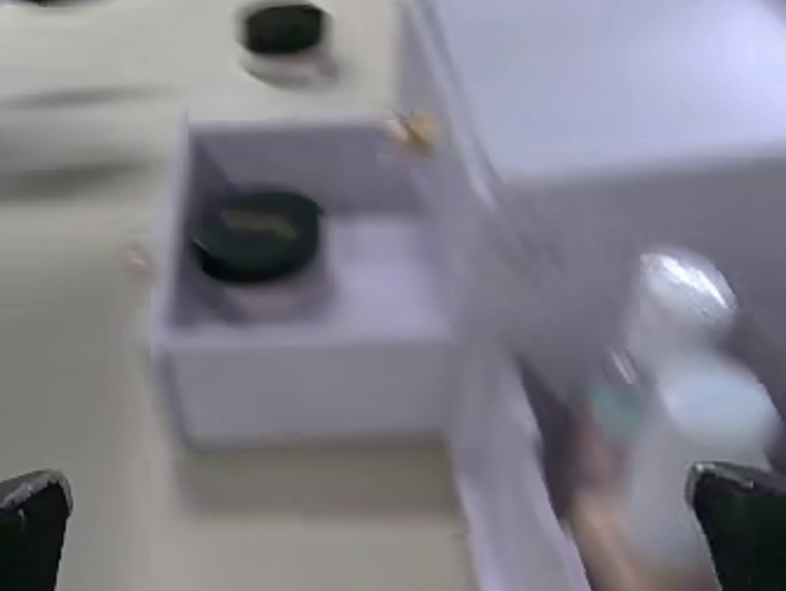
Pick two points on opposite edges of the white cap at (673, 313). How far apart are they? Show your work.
Physical span ~ 2.4 cm
Edges: (631, 302), (729, 328)
Apparent span = sqrt((729 - 631)**2 + (328 - 302)**2) = 101 px
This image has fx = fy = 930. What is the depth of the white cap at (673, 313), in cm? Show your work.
Distance = focal length * physical span / apparent span = 930 * 2.4 / 101 = 22.1 cm
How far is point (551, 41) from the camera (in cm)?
28.0
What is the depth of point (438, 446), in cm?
32.5
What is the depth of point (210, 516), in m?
0.307
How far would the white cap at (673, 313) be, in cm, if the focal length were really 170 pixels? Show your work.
Distance = focal length * physical span / apparent span = 170 * 2.4 / 101 = 4.0 cm
